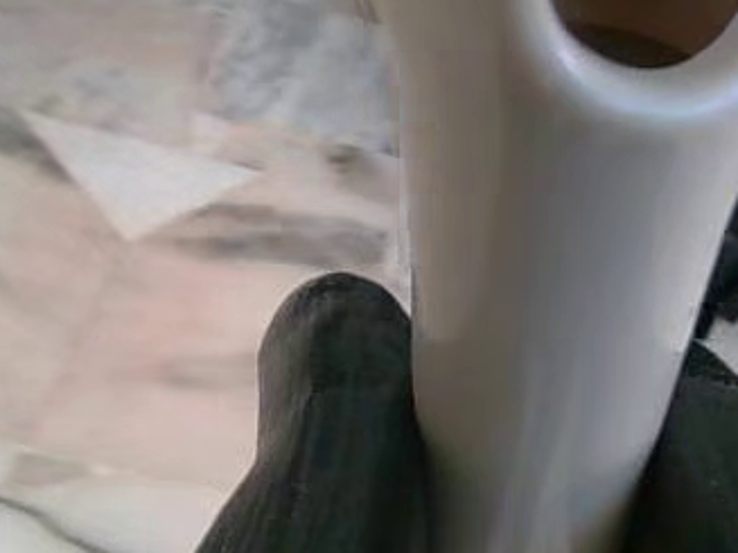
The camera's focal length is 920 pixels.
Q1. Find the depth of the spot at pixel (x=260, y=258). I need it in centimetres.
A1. 109.1 cm.

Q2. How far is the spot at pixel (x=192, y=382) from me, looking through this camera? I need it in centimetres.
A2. 96.1 cm from the camera.

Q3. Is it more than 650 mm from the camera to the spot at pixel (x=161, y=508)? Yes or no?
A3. Yes.

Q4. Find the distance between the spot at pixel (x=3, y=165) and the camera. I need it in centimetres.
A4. Roughly 110.0 cm from the viewpoint.

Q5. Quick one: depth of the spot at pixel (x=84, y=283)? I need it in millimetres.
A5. Maybe 1013 mm.

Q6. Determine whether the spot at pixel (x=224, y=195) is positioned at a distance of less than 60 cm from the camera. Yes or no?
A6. No.

